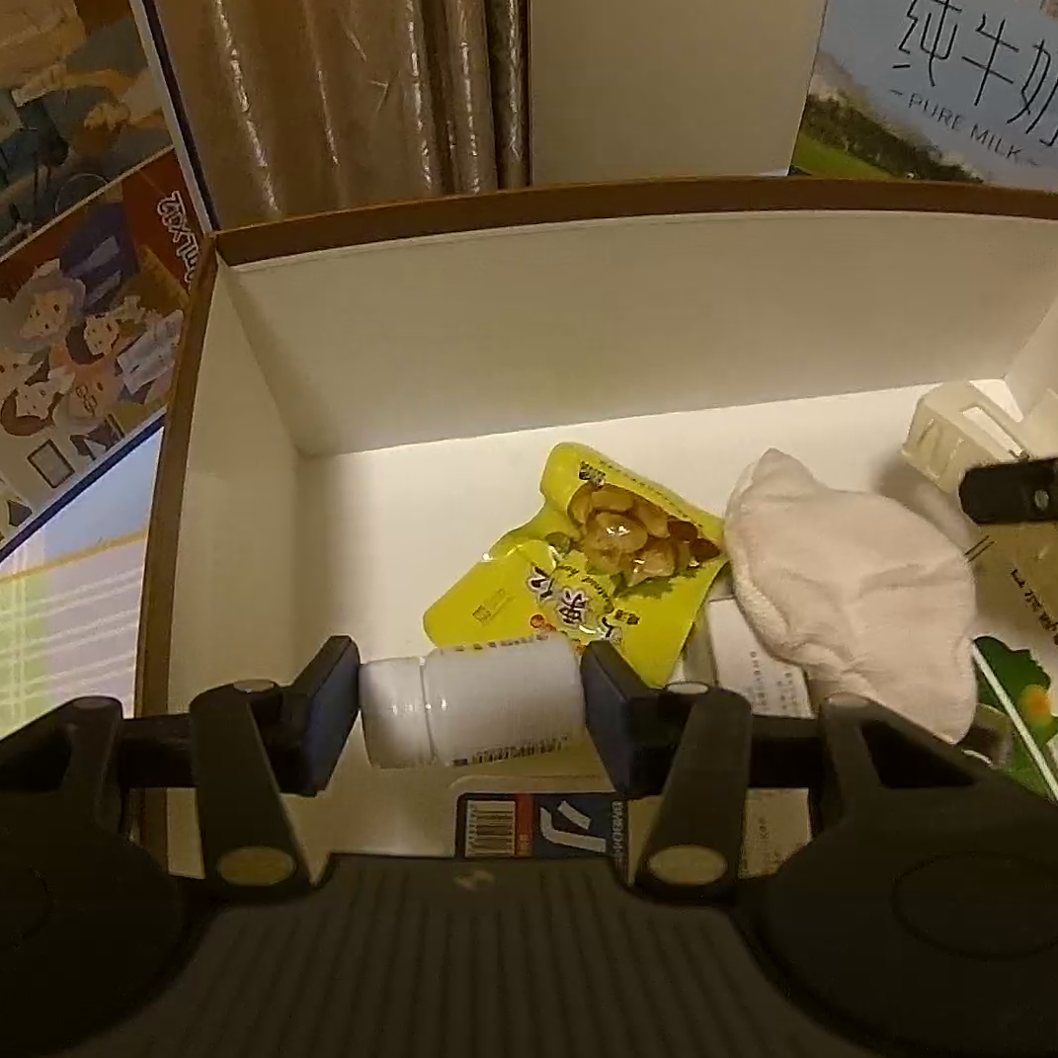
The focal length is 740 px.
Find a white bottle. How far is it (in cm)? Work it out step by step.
Location: (472, 705)
Edges: (466, 649), (477, 765)
Apparent span = sqrt((477 - 466)**2 + (765 - 649)**2) = 117 px
True span ~ 2.4 cm
Distance from the camera = focal length * true span / apparent span = 740 * 2.4 / 117 = 15.2 cm
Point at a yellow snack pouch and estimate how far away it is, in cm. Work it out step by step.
Location: (591, 572)
Edges: (498, 540), (688, 635)
Apparent span = sqrt((688 - 498)**2 + (635 - 540)**2) = 212 px
True span ~ 7.3 cm
Distance from the camera = focal length * true span / apparent span = 740 * 7.3 / 212 = 25.5 cm
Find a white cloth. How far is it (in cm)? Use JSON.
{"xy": [848, 582], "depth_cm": 19.6}
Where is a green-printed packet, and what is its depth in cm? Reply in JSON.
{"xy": [1055, 720], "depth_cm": 18.5}
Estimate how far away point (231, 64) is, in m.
0.978
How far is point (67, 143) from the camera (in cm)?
19.3
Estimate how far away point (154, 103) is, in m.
0.208
